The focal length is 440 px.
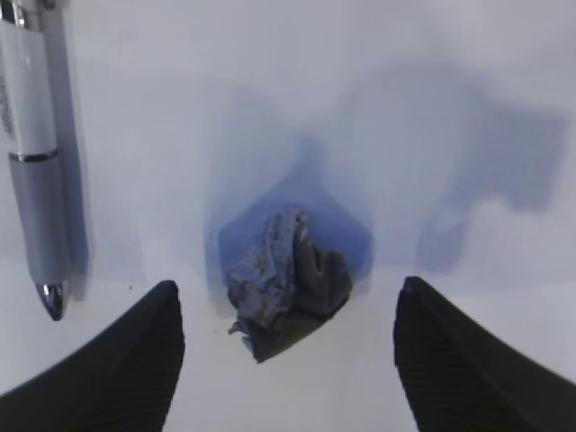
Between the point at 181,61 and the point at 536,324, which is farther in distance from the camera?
the point at 536,324

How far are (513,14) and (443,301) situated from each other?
66 mm

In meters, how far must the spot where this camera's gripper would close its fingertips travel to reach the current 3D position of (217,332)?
0.039

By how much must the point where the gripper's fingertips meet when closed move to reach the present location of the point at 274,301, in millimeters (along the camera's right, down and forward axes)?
(-3, 0, -13)

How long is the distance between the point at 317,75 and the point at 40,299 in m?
0.115

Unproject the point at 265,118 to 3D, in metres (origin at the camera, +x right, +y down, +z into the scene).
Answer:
(-0.006, -0.021, 0.114)

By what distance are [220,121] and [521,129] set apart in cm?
7.5

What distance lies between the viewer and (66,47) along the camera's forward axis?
11.1cm

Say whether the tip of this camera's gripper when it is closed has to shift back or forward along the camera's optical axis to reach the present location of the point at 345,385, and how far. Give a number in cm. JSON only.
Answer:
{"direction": "forward", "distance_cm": 3.1}

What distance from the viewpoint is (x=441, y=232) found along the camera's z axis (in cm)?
12.4

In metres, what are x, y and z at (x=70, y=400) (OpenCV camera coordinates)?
(-0.033, 0.031, 0.068)

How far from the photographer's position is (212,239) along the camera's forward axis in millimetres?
131

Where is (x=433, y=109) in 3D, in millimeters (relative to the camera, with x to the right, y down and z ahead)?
(35, -22, 110)

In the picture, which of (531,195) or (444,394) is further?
(531,195)

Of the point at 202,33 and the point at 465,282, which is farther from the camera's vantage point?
the point at 465,282

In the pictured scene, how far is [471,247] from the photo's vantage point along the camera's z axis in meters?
0.125

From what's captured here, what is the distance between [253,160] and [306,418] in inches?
3.91

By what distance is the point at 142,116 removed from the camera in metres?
0.117

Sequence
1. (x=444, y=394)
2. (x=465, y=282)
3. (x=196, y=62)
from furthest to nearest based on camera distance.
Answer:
(x=465, y=282), (x=196, y=62), (x=444, y=394)

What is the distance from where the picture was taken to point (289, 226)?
11.8cm

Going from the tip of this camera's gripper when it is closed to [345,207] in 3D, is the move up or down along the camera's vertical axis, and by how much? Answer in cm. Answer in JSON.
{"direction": "up", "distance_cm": 2.3}

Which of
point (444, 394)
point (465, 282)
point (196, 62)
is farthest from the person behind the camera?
point (465, 282)

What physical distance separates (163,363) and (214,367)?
54mm

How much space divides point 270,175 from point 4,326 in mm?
110

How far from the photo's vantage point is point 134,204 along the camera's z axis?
0.420 ft

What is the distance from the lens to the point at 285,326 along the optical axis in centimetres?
10.7

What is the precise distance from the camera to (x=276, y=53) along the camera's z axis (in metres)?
0.107
